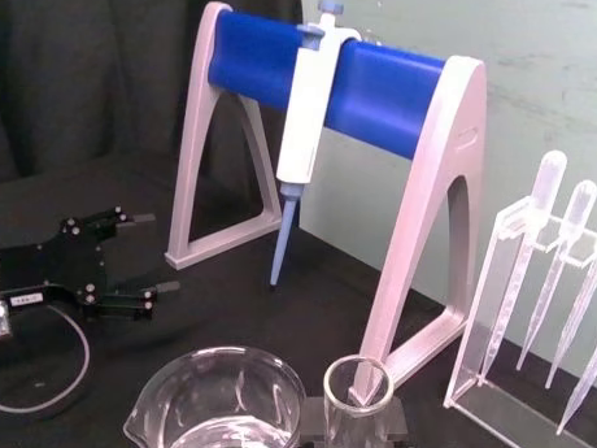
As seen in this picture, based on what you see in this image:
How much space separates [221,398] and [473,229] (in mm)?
246

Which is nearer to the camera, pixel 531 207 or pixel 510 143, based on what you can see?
pixel 531 207

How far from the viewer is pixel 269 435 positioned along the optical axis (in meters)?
0.342

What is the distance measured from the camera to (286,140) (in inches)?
16.09

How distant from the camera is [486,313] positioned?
38.0cm

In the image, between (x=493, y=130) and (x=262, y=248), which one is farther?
(x=493, y=130)

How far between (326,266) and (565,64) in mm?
402

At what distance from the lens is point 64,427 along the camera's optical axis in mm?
397

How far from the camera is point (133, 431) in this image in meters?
0.264

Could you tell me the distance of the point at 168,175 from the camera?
809 mm

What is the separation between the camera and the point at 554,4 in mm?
638

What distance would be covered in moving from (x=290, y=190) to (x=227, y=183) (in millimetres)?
580

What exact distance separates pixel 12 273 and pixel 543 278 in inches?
27.63

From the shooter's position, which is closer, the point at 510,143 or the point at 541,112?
the point at 541,112

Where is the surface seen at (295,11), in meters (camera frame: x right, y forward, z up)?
(-0.005, 0.864, 0.351)

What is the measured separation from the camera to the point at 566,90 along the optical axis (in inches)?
26.00

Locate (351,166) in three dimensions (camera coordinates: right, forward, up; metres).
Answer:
(0.100, 0.977, 0.107)

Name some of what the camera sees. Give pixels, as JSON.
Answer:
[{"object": "tube", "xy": [354, 429]}]
